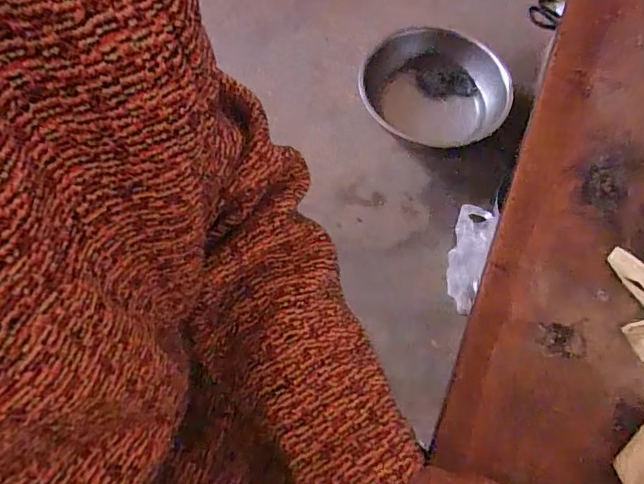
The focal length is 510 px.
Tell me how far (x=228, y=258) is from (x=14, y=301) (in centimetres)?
13.6

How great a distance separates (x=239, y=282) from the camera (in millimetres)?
308

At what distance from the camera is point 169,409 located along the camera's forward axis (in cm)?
27.9

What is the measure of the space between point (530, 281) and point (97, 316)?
266 millimetres

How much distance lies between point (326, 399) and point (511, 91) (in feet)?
3.08

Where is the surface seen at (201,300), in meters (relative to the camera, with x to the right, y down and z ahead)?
(-0.066, 0.031, 0.306)

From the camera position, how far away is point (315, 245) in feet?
1.06

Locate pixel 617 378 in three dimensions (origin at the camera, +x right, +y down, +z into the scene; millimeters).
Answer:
(191, 89, 319)

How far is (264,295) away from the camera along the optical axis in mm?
310

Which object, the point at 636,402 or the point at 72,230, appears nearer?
the point at 72,230

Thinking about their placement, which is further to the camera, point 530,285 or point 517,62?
point 517,62

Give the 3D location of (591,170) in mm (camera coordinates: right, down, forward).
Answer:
(214, -56, 376)

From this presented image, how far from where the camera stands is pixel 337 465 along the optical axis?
0.28m

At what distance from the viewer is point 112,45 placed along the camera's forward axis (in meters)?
0.18

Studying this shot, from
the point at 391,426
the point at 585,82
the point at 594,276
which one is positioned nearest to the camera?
the point at 391,426

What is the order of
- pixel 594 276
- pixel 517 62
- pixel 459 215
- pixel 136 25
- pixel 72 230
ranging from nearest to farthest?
1. pixel 136 25
2. pixel 72 230
3. pixel 594 276
4. pixel 459 215
5. pixel 517 62

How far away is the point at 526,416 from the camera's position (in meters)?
0.32

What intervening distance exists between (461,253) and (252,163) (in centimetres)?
69.7

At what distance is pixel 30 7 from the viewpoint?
0.16 m

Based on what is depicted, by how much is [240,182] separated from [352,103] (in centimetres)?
91.9

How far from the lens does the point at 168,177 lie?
218mm

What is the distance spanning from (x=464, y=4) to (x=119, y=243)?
1.49 m

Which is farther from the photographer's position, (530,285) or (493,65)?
(493,65)
